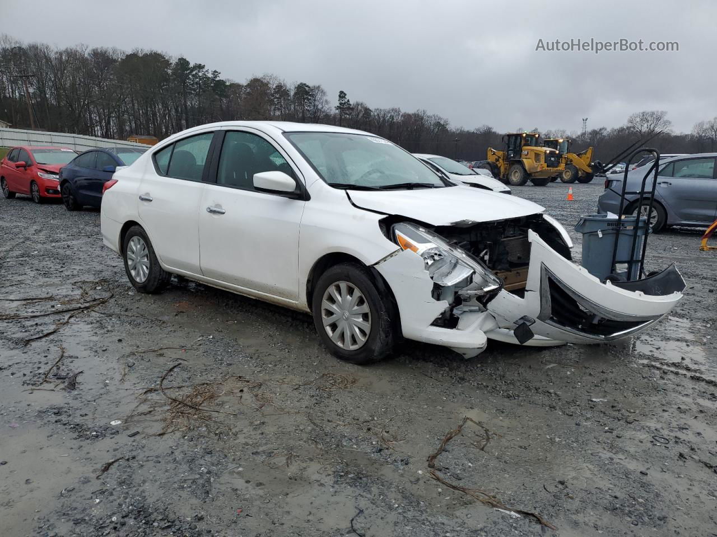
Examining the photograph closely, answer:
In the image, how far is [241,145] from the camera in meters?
5.00

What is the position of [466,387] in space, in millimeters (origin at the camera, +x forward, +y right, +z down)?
(3822, 741, 813)

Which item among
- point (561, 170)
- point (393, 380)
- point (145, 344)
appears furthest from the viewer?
point (561, 170)

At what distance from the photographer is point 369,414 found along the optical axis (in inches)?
135

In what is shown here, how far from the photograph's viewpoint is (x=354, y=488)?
268 cm

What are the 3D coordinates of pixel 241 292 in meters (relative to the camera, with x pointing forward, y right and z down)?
(4.94, -1.03, 0.22)

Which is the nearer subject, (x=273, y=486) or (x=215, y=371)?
(x=273, y=486)

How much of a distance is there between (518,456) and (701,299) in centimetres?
434

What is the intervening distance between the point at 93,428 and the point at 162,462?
2.14 ft

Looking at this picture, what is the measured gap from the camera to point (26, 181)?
1600 centimetres

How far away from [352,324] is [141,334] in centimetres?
205

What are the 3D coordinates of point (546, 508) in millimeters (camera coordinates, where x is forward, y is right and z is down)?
(2518, 848, 1080)

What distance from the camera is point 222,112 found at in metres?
65.1

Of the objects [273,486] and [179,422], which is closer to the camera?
[273,486]

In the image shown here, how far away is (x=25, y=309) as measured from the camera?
221 inches

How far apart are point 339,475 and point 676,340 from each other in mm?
3492

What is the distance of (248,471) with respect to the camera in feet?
9.20

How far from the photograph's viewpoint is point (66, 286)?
652 cm

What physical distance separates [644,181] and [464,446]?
2.75 metres

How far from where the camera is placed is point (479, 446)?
121 inches

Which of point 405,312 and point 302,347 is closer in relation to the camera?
point 405,312

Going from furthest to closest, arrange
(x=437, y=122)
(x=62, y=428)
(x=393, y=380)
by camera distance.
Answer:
(x=437, y=122) → (x=393, y=380) → (x=62, y=428)

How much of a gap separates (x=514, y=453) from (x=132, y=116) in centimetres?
7290
